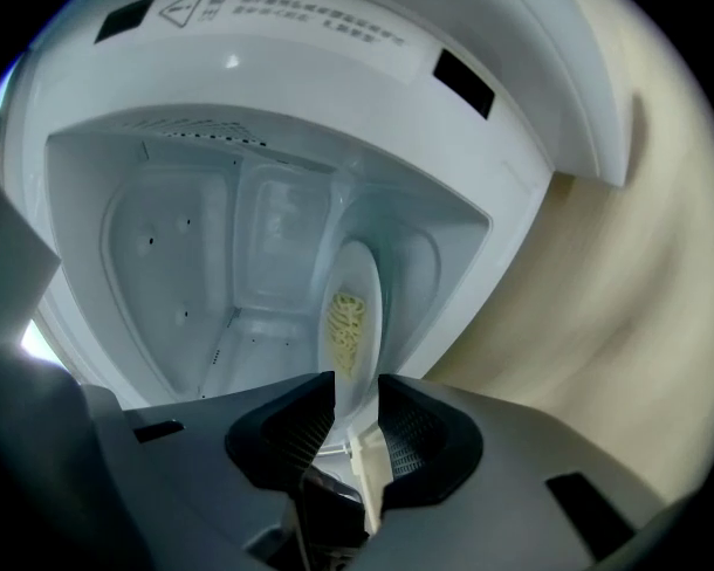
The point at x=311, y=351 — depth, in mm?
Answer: 318 mm.
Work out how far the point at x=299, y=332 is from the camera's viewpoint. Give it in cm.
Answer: 35.3 cm.
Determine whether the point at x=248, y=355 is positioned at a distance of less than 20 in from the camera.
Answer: Yes.
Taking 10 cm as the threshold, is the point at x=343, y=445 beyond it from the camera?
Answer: Yes.
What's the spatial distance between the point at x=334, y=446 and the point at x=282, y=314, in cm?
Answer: 27.0 cm.
